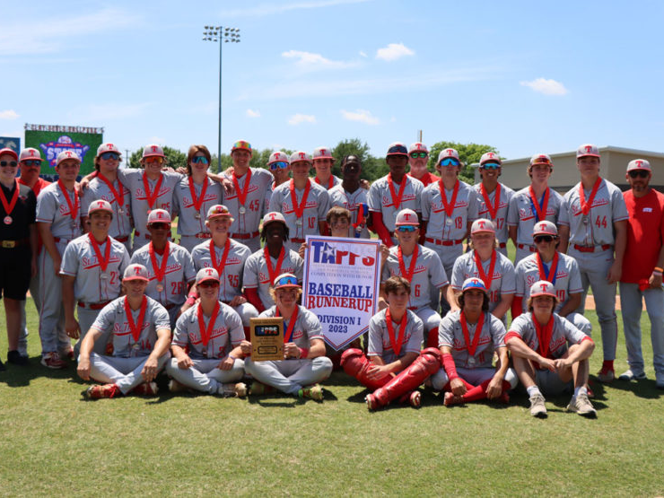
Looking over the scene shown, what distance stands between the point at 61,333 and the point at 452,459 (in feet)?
19.2

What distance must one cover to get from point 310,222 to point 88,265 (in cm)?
305

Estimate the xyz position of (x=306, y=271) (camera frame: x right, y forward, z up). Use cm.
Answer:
(-34, 777, -30)

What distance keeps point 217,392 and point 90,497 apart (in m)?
2.48

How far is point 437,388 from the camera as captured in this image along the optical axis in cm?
658

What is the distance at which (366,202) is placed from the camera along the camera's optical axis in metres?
8.77

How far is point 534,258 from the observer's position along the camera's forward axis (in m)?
7.22

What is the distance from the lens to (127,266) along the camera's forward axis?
7.22m

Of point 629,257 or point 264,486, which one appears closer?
point 264,486

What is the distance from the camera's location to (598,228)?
24.6 ft

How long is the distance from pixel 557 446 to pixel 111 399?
4.46 m

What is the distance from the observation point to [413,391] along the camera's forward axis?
6.35 meters

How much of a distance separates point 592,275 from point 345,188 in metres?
3.63

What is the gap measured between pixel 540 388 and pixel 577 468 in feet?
6.68

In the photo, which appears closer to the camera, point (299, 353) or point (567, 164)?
point (299, 353)

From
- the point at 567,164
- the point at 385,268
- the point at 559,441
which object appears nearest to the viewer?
the point at 559,441

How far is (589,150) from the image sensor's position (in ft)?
25.2

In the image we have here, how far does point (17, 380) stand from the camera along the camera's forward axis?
6.81 m

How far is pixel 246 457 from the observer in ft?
15.6

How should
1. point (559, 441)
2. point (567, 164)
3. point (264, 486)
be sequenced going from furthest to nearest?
point (567, 164) → point (559, 441) → point (264, 486)

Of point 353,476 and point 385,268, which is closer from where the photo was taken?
point 353,476

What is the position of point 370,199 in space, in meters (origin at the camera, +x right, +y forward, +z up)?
(0.56, 8.62, 0.73)

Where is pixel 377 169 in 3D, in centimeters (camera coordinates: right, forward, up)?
(535, 6907, 944)
